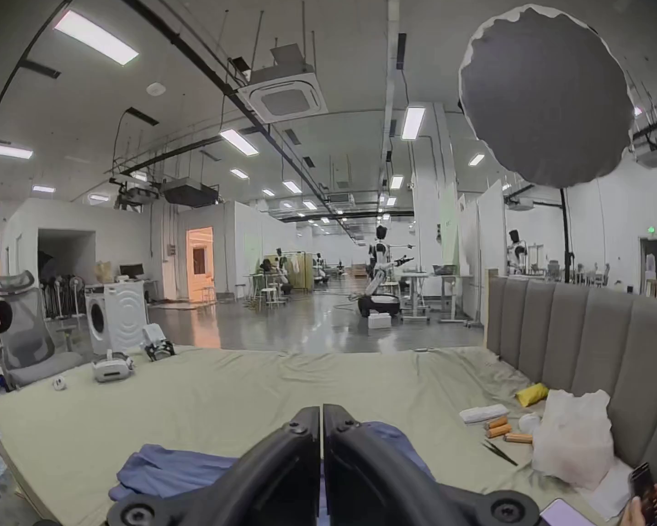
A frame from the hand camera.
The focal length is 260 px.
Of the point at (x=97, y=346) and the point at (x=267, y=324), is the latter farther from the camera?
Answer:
Yes
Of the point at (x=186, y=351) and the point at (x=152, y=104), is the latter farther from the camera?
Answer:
Yes
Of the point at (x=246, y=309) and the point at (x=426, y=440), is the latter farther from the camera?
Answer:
No
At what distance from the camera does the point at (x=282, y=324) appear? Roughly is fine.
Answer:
The depth of the point at (x=282, y=324) is 4.2 metres.
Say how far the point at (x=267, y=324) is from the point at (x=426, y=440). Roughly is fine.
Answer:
The estimated distance from the point at (x=426, y=440) to the point at (x=267, y=324) is 4.0 metres.
